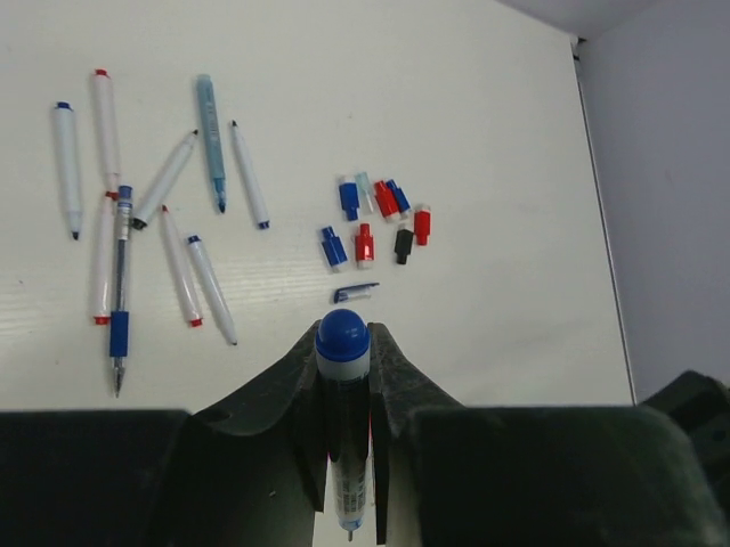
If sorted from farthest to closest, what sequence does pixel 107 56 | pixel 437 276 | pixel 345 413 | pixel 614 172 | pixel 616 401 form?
1. pixel 614 172
2. pixel 616 401
3. pixel 437 276
4. pixel 107 56
5. pixel 345 413

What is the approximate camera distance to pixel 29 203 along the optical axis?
26.7 centimetres

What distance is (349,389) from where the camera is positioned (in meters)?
0.10

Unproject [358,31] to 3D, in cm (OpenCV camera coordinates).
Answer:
(-0.9, -24.6, 43.8)

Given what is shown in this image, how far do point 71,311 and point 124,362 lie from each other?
4.5 centimetres

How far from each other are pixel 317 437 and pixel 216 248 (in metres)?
0.26

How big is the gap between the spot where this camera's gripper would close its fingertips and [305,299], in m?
0.23

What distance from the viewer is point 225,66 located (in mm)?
351

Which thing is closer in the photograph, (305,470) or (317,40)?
(305,470)

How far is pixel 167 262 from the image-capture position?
309 mm

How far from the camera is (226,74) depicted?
1.152ft

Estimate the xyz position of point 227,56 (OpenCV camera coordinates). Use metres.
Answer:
(-0.112, -0.179, 0.354)

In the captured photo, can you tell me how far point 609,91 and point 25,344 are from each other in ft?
2.73

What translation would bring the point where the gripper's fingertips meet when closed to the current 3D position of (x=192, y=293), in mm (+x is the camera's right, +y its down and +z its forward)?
(-118, -7, 163)

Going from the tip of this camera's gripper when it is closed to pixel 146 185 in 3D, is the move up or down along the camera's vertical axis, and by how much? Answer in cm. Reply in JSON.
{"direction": "up", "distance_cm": 8.2}

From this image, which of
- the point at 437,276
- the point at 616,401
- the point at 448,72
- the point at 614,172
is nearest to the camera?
the point at 437,276

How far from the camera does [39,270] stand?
0.873 ft

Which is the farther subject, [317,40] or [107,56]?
[317,40]

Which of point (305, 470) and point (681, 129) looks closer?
point (305, 470)

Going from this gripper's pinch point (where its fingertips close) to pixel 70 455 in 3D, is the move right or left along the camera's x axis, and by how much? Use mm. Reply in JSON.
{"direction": "left", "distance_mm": 16}

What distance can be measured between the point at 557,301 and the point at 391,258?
0.28m

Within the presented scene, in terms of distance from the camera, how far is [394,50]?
1.522ft

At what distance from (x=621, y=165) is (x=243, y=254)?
65.4cm

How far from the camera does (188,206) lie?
323 millimetres

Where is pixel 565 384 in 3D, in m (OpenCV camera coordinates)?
(0.255, 0.136, 0.576)

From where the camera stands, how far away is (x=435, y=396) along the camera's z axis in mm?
84

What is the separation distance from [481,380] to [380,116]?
0.29 meters
